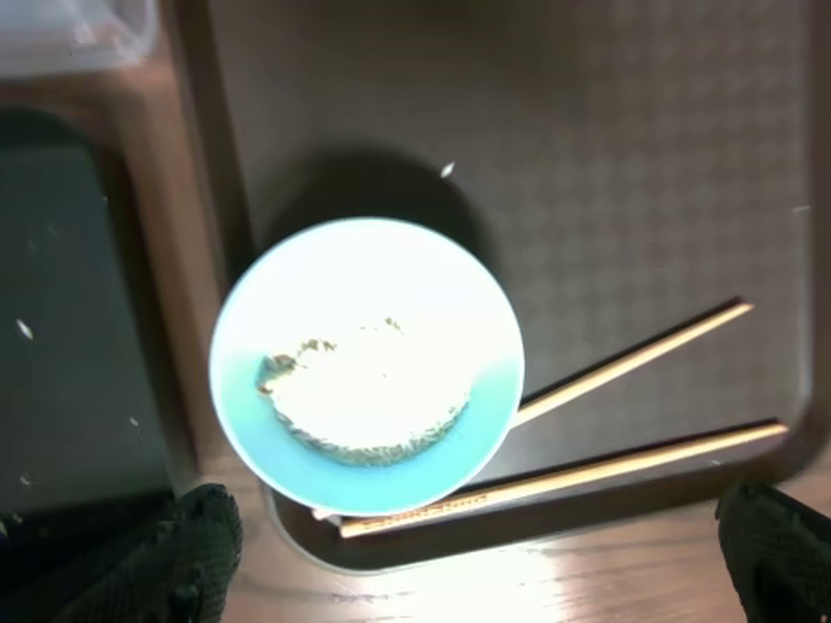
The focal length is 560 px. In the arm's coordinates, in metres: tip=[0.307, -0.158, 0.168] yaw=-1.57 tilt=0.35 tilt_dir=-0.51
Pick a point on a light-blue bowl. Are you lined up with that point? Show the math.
Light-blue bowl: at (360, 270)
Spot straight below the gripper: (409, 331)
Offset right in the picture ~ -0.021 m
Offset up in the picture ~ 0.028 m
Picture right, in the arm's axes = (cos(yaw), sin(yaw)) = (cos(-1.57), sin(-1.57)) = (0.001, -1.000)
Picture up, in the arm's axes = (-sin(yaw), cos(yaw)) = (1.000, 0.001)
Move = offset right * picture right + offset up * picture up = -0.021 * (0.001, -1.000) + 0.028 * (1.000, 0.001) = (0.028, 0.021) m
Goal = tip + move = (0.307, -0.158) + (0.028, 0.021) = (0.335, -0.137) m
Length of the move = sqrt(0.028**2 + 0.021**2) = 0.035 m
Lined up (within 0.02 m)? 0.035 >= 0.02, so no
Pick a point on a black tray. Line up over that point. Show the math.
Black tray: at (637, 122)
Spot straight below the gripper: (409, 331)
Offset right in the picture ~ 0.109 m
Offset up in the picture ~ 0.098 m
Picture right, in the arm's axes = (cos(yaw), sin(yaw)) = (cos(-1.57), sin(-1.57)) = (0.001, -1.000)
Picture up, in the arm's axes = (-sin(yaw), cos(yaw)) = (1.000, 0.001)
Move = offset right * picture right + offset up * picture up = 0.109 * (0.001, -1.000) + 0.098 * (1.000, 0.001) = (0.098, -0.109) m
Goal = tip + move = (0.307, -0.158) + (0.098, -0.109) = (0.405, -0.267) m
Length of the move = sqrt(0.098**2 + (-0.109)**2) = 0.147 m
Lined up before the move (within 0.02 m)? 0.147 >= 0.02, so no
